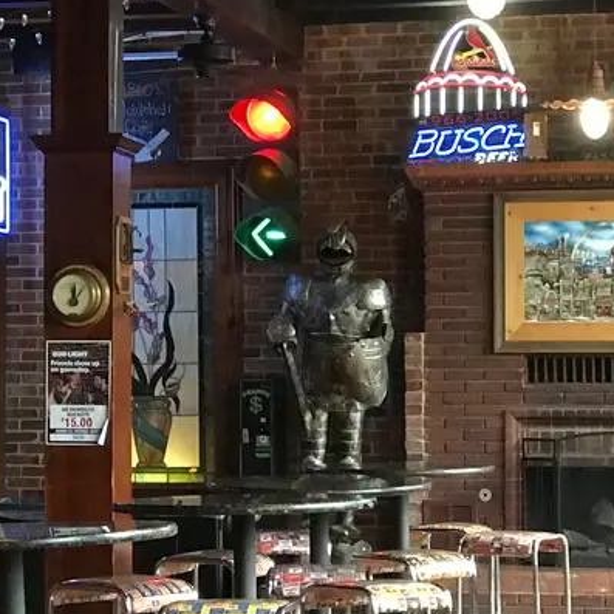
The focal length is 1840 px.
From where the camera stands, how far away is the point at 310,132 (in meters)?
10.5

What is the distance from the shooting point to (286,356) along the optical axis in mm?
9435

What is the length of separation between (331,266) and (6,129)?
100 inches

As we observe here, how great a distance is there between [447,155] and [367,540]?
7.24 ft

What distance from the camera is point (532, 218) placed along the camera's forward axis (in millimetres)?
9826

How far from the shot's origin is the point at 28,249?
436 inches

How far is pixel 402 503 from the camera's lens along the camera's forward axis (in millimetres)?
7859

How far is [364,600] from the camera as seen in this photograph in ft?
19.2

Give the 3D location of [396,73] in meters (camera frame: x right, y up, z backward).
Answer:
(0.50, 1.32, -10.43)

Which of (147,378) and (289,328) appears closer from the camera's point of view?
(289,328)

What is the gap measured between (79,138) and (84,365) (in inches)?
35.9

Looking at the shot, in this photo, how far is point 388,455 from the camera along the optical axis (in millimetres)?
10499

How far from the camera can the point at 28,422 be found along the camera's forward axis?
11051 mm

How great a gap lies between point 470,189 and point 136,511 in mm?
4759

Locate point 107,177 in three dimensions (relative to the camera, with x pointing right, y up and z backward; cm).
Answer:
(-80, 52, -735)

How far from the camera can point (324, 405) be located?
31.0 feet

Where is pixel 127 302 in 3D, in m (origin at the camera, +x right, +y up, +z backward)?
(-0.74, 0.02, -7.52)

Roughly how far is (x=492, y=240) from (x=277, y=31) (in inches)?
63.3

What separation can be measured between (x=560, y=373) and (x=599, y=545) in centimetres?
93
